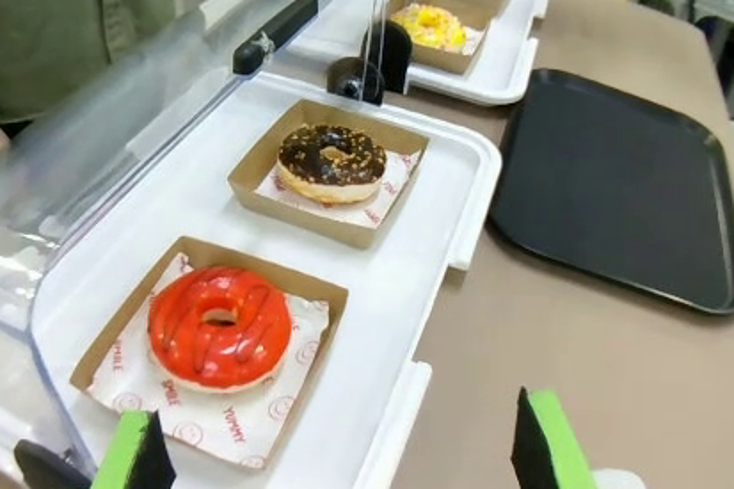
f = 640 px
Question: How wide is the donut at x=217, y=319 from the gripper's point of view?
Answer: approximately 9.1cm

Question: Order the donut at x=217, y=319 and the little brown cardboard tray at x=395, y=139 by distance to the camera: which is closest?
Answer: the donut

